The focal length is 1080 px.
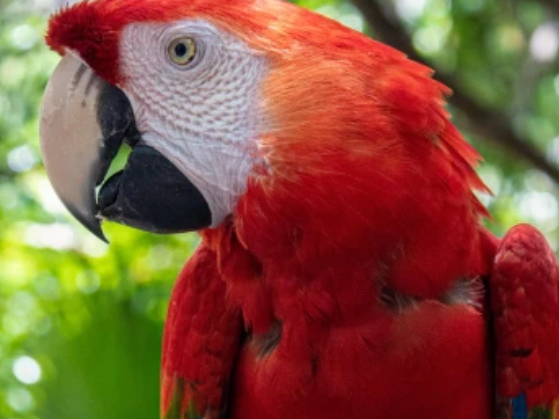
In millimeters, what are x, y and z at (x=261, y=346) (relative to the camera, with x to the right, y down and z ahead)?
(-22, 171, 1356)

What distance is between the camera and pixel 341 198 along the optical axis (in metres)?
1.22

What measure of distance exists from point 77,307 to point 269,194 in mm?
1196

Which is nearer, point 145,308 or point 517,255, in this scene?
point 517,255

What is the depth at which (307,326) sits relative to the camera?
50.0 inches

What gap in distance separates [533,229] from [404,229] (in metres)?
0.31

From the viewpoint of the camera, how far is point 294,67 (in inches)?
49.1

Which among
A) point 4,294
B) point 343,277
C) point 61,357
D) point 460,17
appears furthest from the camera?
point 460,17

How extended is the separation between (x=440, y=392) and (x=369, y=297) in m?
0.15

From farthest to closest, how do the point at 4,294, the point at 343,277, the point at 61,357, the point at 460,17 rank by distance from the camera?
1. the point at 460,17
2. the point at 4,294
3. the point at 61,357
4. the point at 343,277

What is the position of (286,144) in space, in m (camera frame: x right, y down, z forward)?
(0.01, -0.07, 1.22)

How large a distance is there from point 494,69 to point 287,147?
316 cm

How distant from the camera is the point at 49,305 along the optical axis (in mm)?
2400

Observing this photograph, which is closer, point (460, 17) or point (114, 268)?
point (114, 268)

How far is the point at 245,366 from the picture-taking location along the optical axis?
54.6 inches

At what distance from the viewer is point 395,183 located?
125 cm

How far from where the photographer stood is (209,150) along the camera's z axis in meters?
1.24

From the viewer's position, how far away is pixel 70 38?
1277 millimetres

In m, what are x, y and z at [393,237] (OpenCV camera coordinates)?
(0.13, 0.03, 1.26)

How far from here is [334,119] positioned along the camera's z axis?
123 centimetres

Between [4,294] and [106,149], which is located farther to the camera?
[4,294]

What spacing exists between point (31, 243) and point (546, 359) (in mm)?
2267

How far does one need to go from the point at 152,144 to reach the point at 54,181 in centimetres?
14
